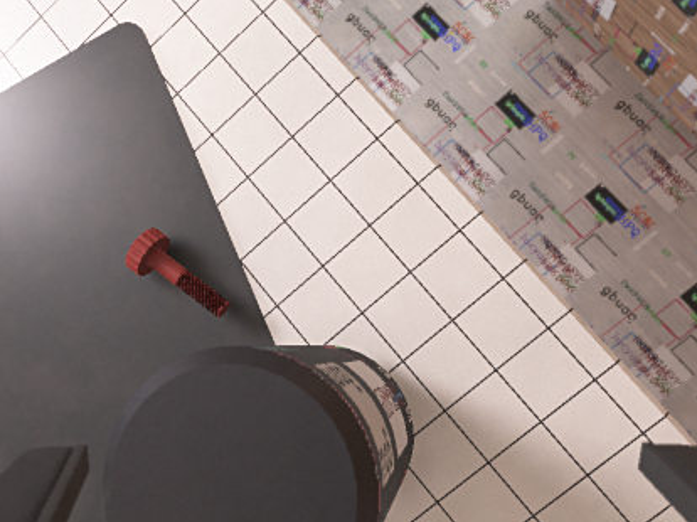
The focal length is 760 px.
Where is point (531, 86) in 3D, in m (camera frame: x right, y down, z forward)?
(0.230, -0.221, 1.013)

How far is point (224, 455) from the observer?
16.6 cm

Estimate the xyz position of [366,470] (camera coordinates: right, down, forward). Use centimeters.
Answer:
(0.4, 4.6, 16.3)

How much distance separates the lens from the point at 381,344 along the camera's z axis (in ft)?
0.94

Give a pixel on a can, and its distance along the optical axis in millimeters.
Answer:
[255, 482], 164 millimeters

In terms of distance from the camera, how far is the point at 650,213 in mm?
975

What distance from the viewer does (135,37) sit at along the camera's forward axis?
31.4cm

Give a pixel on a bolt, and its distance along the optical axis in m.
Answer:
(175, 273), 0.286 m

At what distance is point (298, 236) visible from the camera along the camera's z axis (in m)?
0.30

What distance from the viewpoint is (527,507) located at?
0.27 metres

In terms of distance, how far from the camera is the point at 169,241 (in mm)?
297

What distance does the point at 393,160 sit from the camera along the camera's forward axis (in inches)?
11.54
